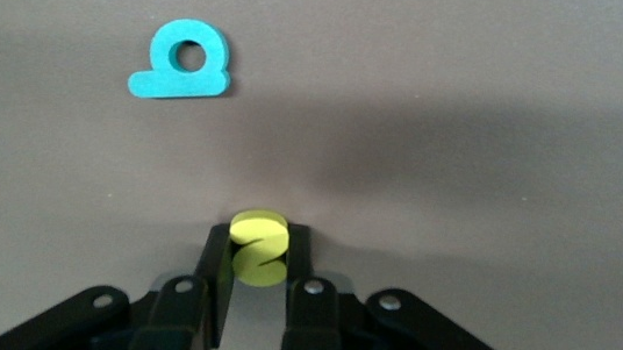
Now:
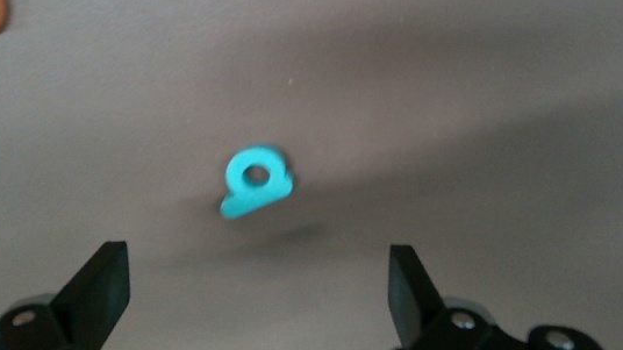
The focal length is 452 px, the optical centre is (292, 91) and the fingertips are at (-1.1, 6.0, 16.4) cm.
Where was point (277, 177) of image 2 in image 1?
[213, 68]
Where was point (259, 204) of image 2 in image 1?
[178, 91]
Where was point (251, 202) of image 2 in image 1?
[169, 86]
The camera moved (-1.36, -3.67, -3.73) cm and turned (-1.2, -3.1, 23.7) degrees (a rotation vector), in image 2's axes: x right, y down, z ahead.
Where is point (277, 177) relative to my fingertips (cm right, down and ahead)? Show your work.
Match in image 1: (213, 68)
Lens distortion: small
Corrected for the turn = (213, 68) rotated by (1.2, 3.1, -23.7) degrees = (233, 87)
Parallax in y = 87 - 177 = -90 px
Pixels from centre = 87 - 91 = -4 px
Depth = (focal length · move down - pixels from centre · move ahead) / parallax = (452 · (-3.67) - (-4) · (-3.73)) / (-90) = (-1658.84 - 14.92) / (-90) = -1673.76 / (-90) = 18.6 cm
Right of the camera = (x - centre x) · depth / focal length = (277 - 292) · 18.6 / 452 = -0.6 cm
Down from the camera = (y - centre y) · depth / focal length = (177 - 91) · 18.6 / 452 = 3.5 cm
Offset = (right, down, depth) - fingertips = (-0.6, 3.5, 18.6) - (-1.1, 6.0, 16.4) = (0.5, -2.5, 2.2) cm
Would closing now pinch that exact spot? no
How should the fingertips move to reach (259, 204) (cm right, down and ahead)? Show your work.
Match in image 1: (178, 91)
Lens distortion: small
Corrected for the turn = (178, 91) rotated by (1.2, 3.1, -23.7) degrees = (211, 122)
Parallax in y = 122 - 204 = -82 px
Pixels from centre = 122 - 91 = 31 px
Depth = (focal length · move down - pixels from centre · move ahead) / parallax = (452 · (-3.67) - 31 · (-3.73)) / (-82) = (-1658.84 - (-115.63)) / (-82) = -1543.21 / (-82) = 18.8 cm
Right of the camera = (x - centre x) · depth / focal length = (259 - 292) · 18.8 / 452 = -1.4 cm
Down from the camera = (y - centre y) · depth / focal length = (204 - 91) · 18.8 / 452 = 4.7 cm
Offset = (right, down, depth) - fingertips = (-1.4, 4.7, 18.8) - (-1.1, 6.0, 16.4) = (-0.3, -1.3, 2.4) cm
Would closing now pinch that exact spot? no
